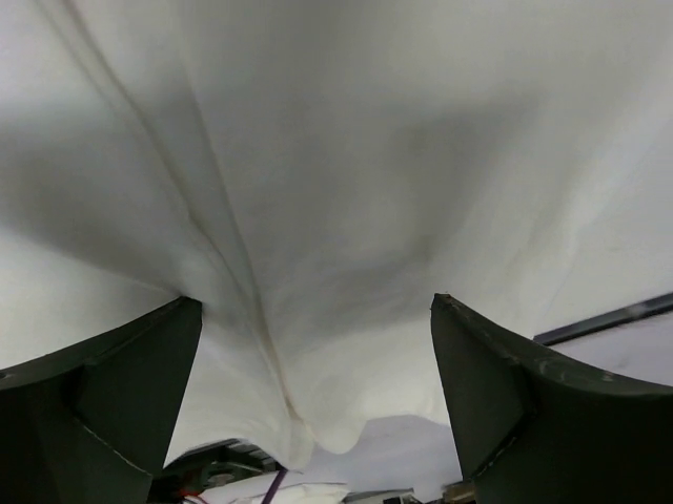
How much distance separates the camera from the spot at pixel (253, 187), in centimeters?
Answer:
I'd estimate 11.3 centimeters.
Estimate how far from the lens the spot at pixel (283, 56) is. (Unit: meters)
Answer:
The spot at pixel (283, 56) sits about 0.089 meters away.
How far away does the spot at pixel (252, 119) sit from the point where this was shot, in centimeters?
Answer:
Depth: 9.8 centimeters.
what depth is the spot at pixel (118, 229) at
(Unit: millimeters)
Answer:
It's about 115 millimeters away.
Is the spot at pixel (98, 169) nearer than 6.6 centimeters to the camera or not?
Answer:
no
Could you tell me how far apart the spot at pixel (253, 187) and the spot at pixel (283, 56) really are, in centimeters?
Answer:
About 3.6 centimeters, straight-line.
